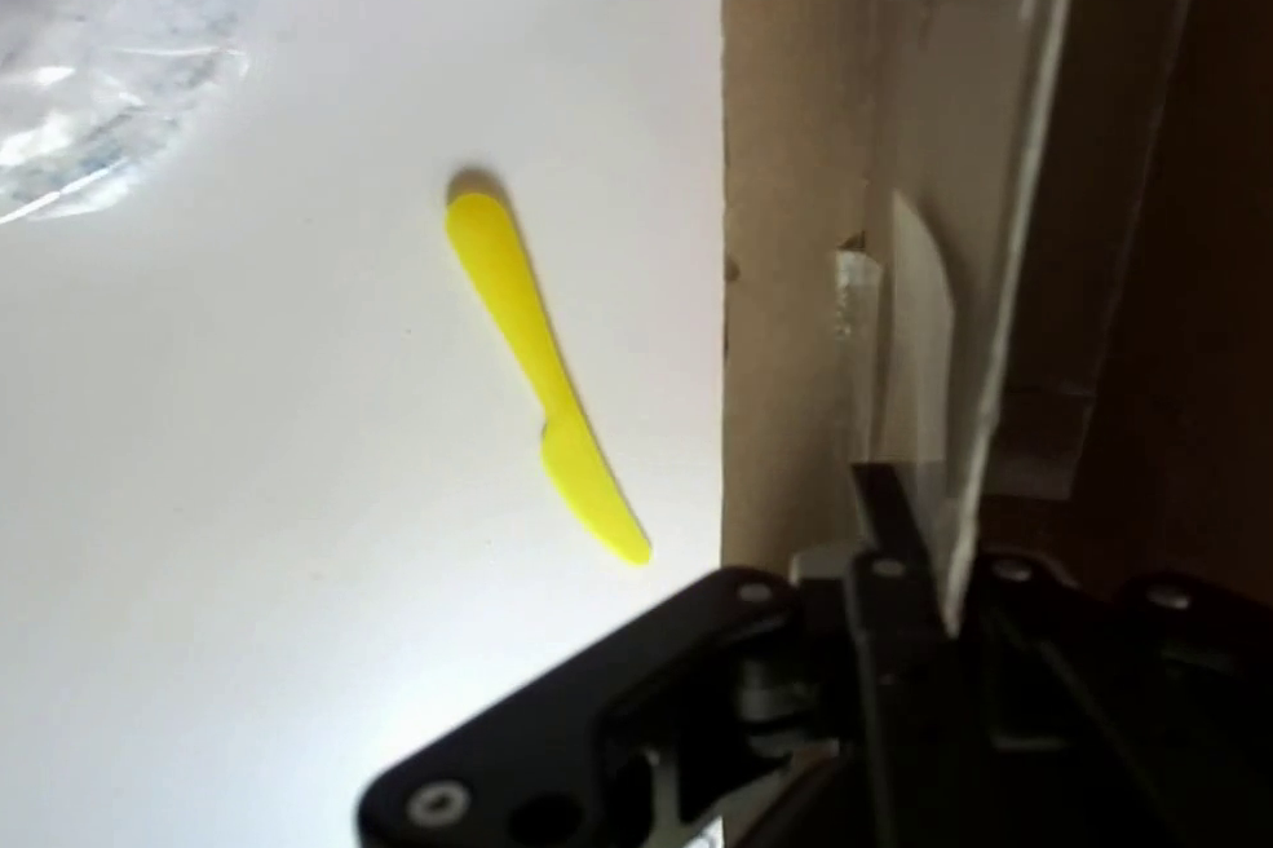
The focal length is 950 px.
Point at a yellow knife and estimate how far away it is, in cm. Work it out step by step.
Location: (542, 375)
Edges: (460, 174), (616, 556)
Span in the image = √((616 − 460)² + (556 − 174)²) = 413 px
Physical span ≈ 17.0 cm
Distance = focal length × physical span ÷ span in the image = 950 × 17.0 ÷ 413 = 39.1 cm
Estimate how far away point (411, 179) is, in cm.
33.0
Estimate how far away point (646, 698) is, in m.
0.100
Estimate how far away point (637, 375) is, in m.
0.378
